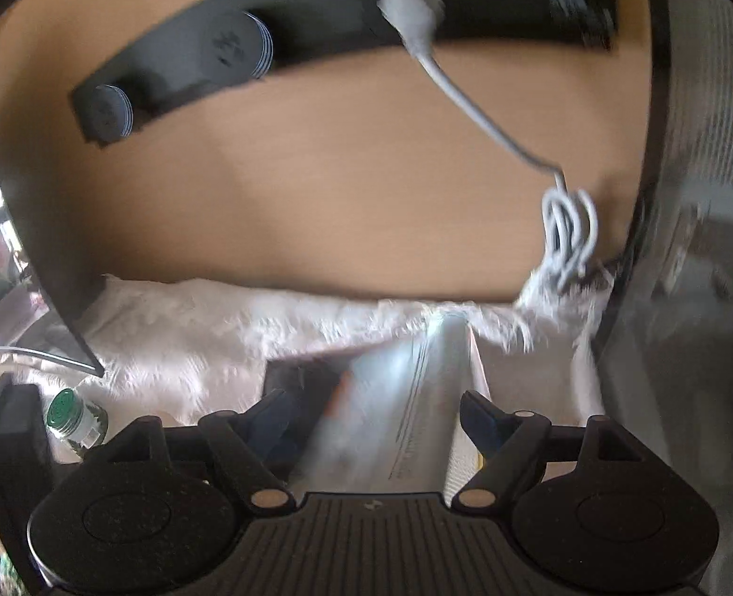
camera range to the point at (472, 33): 183 millimetres.
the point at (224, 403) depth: 374 millimetres.
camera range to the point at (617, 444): 67 millimetres.
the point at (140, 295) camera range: 383 millimetres.
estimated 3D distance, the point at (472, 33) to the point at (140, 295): 448 millimetres.
